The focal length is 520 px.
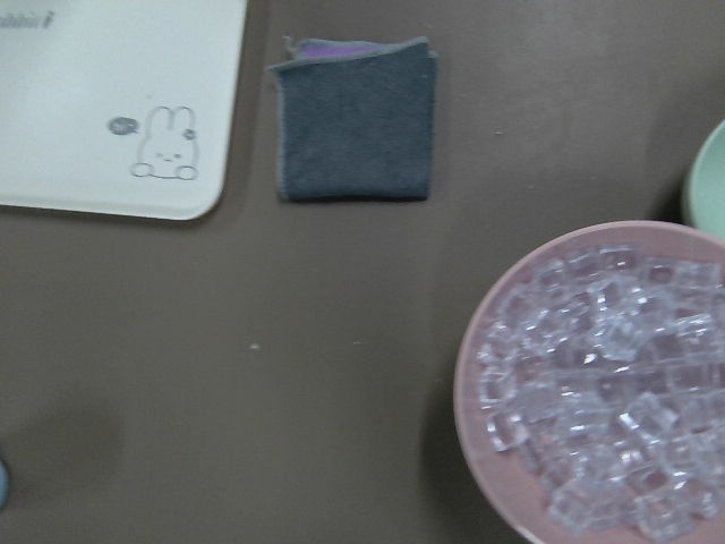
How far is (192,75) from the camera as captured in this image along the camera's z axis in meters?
0.452

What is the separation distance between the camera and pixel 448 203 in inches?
16.29

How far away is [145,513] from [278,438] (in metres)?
0.131

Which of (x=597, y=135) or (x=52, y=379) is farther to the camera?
(x=52, y=379)

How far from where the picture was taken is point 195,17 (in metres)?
0.455

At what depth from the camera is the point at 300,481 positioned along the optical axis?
1.364ft

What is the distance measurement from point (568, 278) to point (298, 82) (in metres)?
0.261

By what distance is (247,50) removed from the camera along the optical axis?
0.448 meters

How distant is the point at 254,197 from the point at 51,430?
0.266 metres

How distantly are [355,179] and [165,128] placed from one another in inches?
6.92

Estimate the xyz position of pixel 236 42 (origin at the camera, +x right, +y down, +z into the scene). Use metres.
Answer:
(-0.109, -0.195, 0.448)

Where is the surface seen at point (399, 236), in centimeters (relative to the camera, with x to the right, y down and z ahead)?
(2.8, -2.7, 41.8)

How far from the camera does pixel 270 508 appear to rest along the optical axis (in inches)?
16.45

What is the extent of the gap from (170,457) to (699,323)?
40.0 cm

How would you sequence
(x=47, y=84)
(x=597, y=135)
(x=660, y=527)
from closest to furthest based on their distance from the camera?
1. (x=660, y=527)
2. (x=597, y=135)
3. (x=47, y=84)

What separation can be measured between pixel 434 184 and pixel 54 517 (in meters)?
0.425

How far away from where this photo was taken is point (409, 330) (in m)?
0.412

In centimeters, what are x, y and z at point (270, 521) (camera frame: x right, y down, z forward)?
(-7.5, 20.0, 41.7)

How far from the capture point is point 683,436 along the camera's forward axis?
0.322 meters

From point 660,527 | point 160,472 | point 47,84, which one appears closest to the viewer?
point 660,527

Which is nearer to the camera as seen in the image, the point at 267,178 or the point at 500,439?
the point at 500,439

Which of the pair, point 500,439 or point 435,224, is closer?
point 500,439

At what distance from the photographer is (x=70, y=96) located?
468mm
